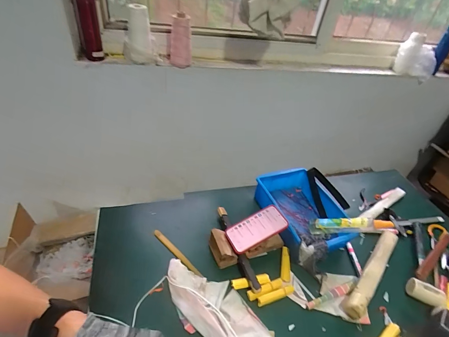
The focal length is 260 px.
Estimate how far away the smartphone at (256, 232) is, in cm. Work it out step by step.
Opposite edges: (230, 244), (282, 214)
Actual size across the line of sight ≈ 16.3 cm
Size in pixels = √((282 − 230)² + (244 − 214)²) = 60 px
Distance from the camera = focal length × actual size / size in pixels = 260 × 16.3 / 60 = 70.6 cm
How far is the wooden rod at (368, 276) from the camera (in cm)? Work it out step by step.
Opposite edges: (396, 234), (348, 316)
Actual size across the line of sight ≈ 26.1 cm
Size in pixels = √((396 − 348)² + (316 − 234)²) = 95 px
Distance from the camera = focal length × actual size / size in pixels = 260 × 26.1 / 95 = 71.4 cm
